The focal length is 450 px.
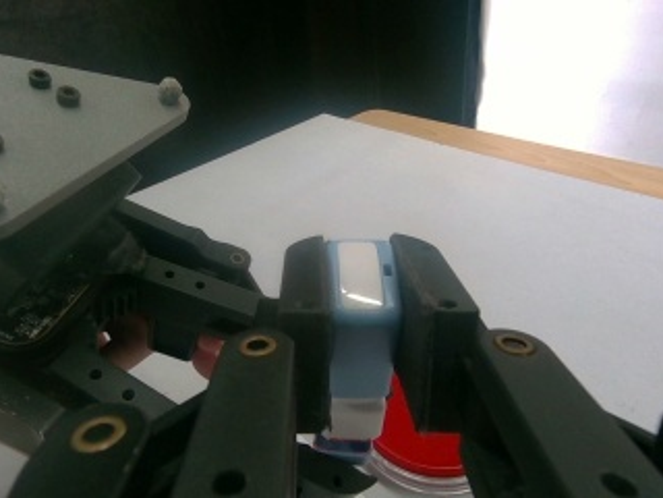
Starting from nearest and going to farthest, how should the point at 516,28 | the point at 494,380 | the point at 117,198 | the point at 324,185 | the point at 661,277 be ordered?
1. the point at 494,380
2. the point at 117,198
3. the point at 661,277
4. the point at 324,185
5. the point at 516,28

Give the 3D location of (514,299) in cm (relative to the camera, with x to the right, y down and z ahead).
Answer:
(11.7, 3.3, 29.2)

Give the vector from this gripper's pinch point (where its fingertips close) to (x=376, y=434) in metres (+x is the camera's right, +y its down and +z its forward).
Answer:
(0.005, 0.036, -0.009)

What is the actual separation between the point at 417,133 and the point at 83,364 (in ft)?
1.732

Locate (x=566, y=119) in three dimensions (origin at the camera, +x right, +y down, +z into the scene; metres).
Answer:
(0.783, -0.433, 1.518)

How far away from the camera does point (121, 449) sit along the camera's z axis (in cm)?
5.1

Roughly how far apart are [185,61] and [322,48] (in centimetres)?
41.0

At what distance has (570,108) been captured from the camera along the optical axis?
1493mm

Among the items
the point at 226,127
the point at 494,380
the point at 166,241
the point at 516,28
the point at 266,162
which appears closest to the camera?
the point at 494,380

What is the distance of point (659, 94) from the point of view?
4.387ft

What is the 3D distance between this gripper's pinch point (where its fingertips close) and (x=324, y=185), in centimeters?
34.8

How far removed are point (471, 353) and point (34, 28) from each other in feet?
3.601

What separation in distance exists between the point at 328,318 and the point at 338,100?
1396 millimetres

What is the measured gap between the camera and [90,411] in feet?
0.185

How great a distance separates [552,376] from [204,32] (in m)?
1.188

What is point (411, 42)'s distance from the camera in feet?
4.608

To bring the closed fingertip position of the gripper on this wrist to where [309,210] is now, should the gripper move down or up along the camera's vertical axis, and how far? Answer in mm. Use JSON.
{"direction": "up", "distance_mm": 42}

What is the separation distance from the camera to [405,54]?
1426 mm

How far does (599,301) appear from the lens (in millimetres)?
281

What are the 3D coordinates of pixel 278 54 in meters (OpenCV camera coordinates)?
(-0.143, -0.523, 1.207)

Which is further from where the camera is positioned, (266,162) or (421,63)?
(421,63)

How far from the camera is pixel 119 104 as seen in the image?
99 millimetres

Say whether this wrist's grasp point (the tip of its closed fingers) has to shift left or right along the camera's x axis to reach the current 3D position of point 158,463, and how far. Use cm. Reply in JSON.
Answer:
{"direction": "left", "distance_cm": 2.8}

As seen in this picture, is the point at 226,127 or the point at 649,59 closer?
the point at 226,127

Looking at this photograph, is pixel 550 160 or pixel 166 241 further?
pixel 550 160

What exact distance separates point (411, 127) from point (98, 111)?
1.791 feet

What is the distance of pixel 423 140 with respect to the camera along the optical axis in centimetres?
51.6
